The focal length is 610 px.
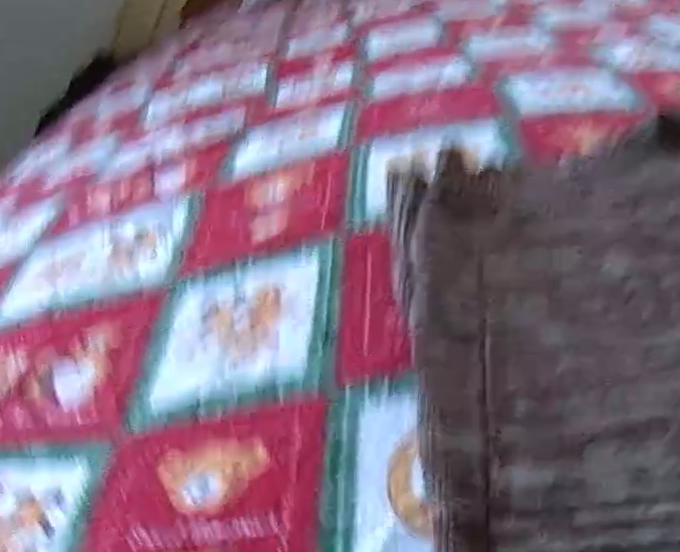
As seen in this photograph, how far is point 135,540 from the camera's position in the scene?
0.597ft

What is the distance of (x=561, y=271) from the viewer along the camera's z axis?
0.208m

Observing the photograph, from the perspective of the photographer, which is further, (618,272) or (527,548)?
(618,272)

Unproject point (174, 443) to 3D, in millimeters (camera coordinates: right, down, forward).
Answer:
(-63, 58, 215)

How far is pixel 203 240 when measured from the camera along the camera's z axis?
1.099 feet

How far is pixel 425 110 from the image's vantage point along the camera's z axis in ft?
1.318

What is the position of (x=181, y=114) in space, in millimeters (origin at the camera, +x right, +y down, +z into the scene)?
(-168, -169, 603)

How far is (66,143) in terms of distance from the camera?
697 millimetres

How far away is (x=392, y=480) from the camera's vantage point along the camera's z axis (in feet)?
0.561

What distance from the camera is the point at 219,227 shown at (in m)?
0.341

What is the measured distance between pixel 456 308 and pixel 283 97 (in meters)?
0.394

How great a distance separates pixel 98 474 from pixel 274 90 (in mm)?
443

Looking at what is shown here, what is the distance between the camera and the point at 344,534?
0.161m

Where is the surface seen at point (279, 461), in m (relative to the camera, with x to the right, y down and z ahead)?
(-0.021, 0.059, 0.191)

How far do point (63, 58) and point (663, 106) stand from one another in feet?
5.818

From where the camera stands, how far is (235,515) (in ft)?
0.585

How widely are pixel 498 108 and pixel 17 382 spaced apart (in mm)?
322

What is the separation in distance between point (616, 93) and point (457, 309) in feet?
0.866

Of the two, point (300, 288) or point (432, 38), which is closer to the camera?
point (300, 288)

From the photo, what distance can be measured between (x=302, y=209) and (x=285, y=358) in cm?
11.4

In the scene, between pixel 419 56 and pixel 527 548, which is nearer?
pixel 527 548

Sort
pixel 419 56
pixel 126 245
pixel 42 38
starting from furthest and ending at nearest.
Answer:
1. pixel 42 38
2. pixel 419 56
3. pixel 126 245

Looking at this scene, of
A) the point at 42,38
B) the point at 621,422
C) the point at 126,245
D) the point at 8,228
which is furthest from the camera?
the point at 42,38
